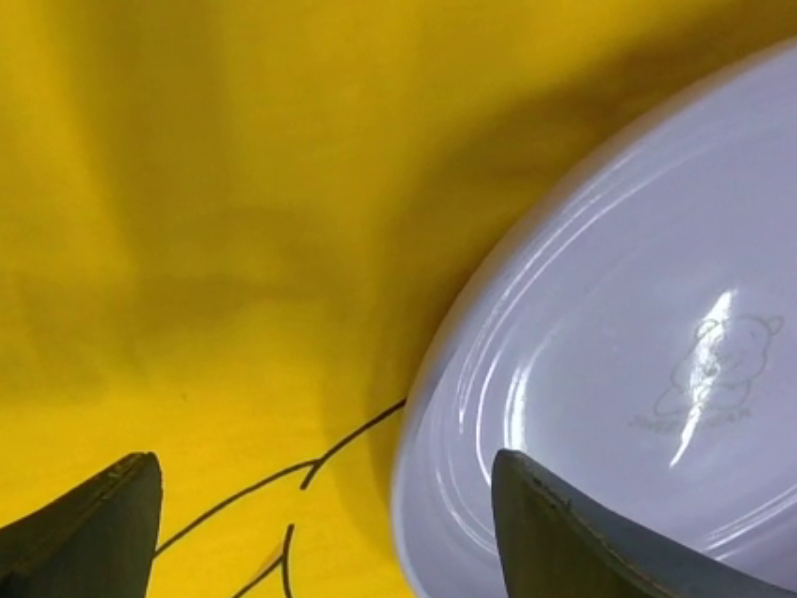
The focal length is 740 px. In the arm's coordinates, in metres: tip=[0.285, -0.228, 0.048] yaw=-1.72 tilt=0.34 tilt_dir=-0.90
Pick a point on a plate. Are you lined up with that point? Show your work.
Plate: pixel (685, 357)
Going straight down, the gripper lands at: (294, 381)
Gap right in the image ≈ 0.106 m
Gap up in the image ≈ -0.009 m, after correcting for the viewing angle (in raw pixels, the point is above the landing spot)
Image right, in the arm's axes = (cos(yaw), sin(yaw)) = (cos(-1.72), sin(-1.72)) = (-0.149, -0.989)
Image up, in the arm's axes = (-sin(yaw), cos(yaw)) = (0.989, -0.149)
Move = gap right × image right + gap up × image up = 0.106 × (-0.149, -0.989) + (-0.009) × (0.989, -0.149) = (-0.025, -0.103) m
Goal = tip + move = (0.285, -0.228) + (-0.025, -0.103) = (0.260, -0.331) m
Length of the move = √((-0.025)² + (-0.103)²) = 0.106 m
Lined up (within 0.02 m)? 0.106 ≥ 0.02, so no
